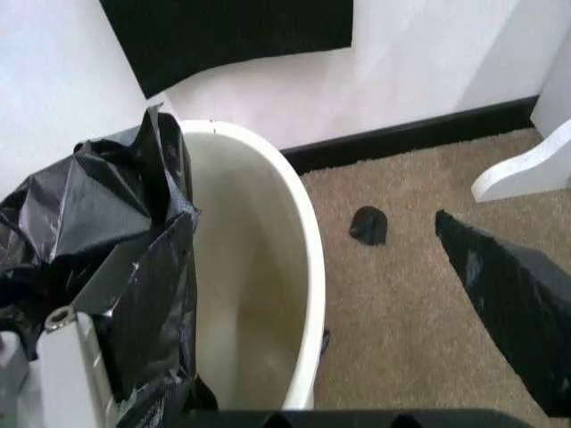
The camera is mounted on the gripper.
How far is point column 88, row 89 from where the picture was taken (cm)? 45 cm
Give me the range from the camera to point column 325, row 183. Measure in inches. 22 in
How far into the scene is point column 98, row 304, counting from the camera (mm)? 72 mm
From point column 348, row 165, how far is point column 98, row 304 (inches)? 21 in
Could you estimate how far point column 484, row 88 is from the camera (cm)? 50 cm
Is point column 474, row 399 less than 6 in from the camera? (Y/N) N
